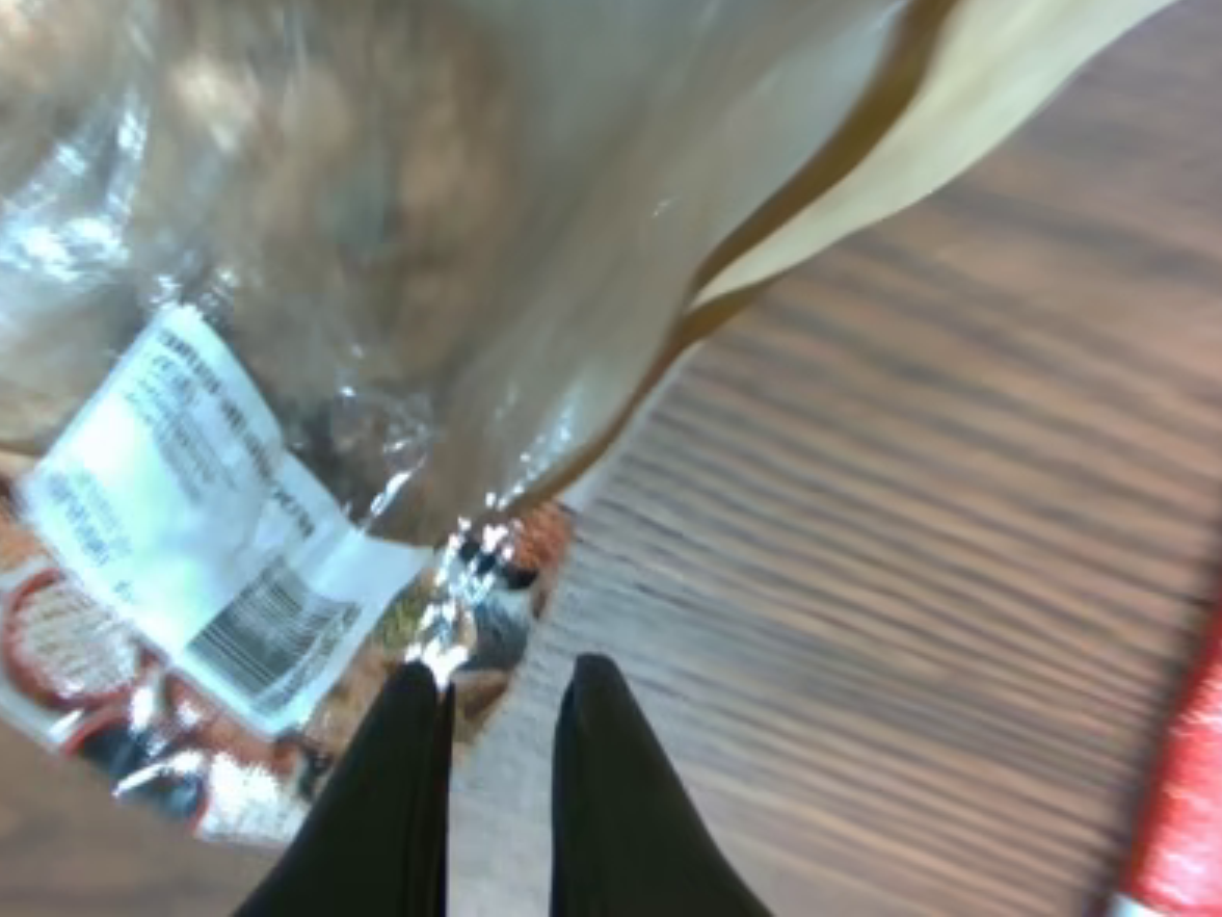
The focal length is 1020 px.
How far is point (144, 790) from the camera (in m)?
0.148
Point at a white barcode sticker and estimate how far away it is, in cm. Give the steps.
Location: (182, 513)
Endpoints: (88, 403), (358, 643)
Apparent size = √((358 − 88)² + (643 − 403)²) = 361 px
Actual size ≈ 4.5 cm
Depth = focal length × actual size / apparent size = 1020 × 4.5 / 361 = 12.7 cm
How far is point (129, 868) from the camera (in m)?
0.188
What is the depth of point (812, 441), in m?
0.137
